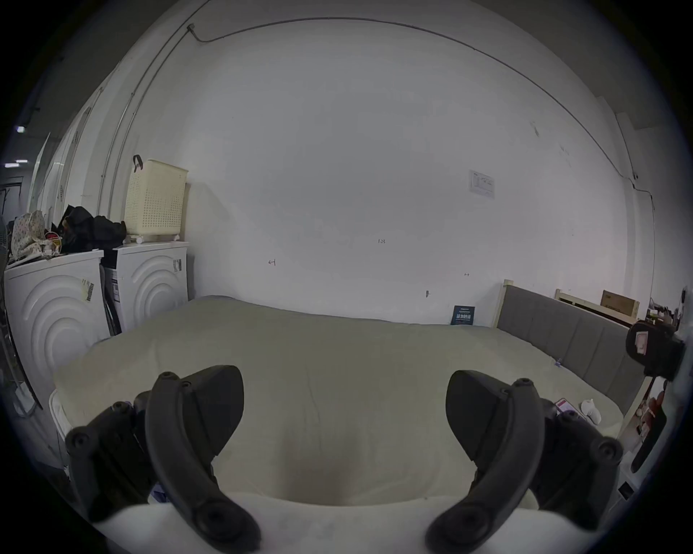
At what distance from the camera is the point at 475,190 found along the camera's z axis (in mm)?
1130

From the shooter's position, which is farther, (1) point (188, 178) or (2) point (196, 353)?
(1) point (188, 178)

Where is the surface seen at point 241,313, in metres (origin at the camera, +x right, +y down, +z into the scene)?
(-0.556, 0.189, 0.980)

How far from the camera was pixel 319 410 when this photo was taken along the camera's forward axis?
0.448m

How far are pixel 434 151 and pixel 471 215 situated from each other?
0.488 m

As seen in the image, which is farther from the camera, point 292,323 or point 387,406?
point 292,323

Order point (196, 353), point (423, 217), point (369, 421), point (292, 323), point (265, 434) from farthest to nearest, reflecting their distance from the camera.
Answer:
point (423, 217) > point (292, 323) > point (196, 353) > point (369, 421) > point (265, 434)

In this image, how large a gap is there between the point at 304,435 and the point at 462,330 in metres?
1.102

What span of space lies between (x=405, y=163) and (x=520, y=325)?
1.222 metres

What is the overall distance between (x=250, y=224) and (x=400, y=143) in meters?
1.068

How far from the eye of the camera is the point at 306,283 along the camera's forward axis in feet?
3.991

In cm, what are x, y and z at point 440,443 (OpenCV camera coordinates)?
(22.2, 39.4, 34.8)

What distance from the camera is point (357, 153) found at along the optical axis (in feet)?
3.585

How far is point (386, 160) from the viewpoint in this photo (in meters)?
1.101

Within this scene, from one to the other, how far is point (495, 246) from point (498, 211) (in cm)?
25.8

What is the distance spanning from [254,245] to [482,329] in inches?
61.00

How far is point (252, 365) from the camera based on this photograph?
579 millimetres

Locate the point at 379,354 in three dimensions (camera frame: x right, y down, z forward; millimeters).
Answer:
(129, 307, 782)

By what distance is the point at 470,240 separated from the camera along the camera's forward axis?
3.881 feet

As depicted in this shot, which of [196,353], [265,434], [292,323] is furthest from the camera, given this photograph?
[292,323]

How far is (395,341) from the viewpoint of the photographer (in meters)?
0.909

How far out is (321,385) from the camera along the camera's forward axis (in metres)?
0.553

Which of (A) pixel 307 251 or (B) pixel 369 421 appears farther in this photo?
(A) pixel 307 251
